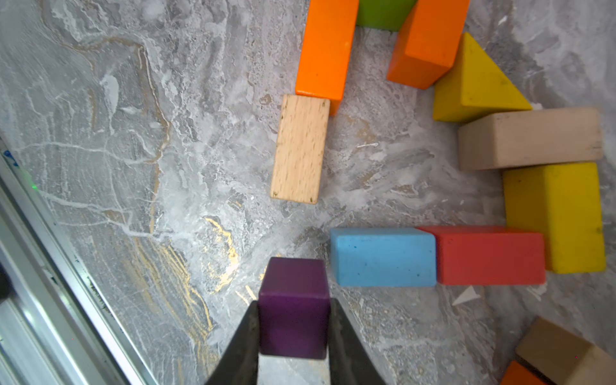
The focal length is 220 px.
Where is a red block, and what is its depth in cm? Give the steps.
Location: (482, 254)
Endpoints: (436, 255), (544, 255)
Size in pixels = 544 - 436 = 108 px
True size ≈ 6.0 cm
Depth = focal length · true size / size in pixels = 220 · 6.0 / 108 = 12.2 cm
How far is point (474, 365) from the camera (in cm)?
15.0
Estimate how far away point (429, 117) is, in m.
0.153
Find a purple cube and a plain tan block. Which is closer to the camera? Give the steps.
Purple cube: pixel (294, 293), depth ≈ 8.2 cm
Plain tan block: pixel (300, 145), depth ≈ 12.8 cm
Compare the depths: 8.2 < 12.8
Answer: purple cube
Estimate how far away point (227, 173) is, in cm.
15.9
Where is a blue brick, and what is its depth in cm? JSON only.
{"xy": [377, 257], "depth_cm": 12.6}
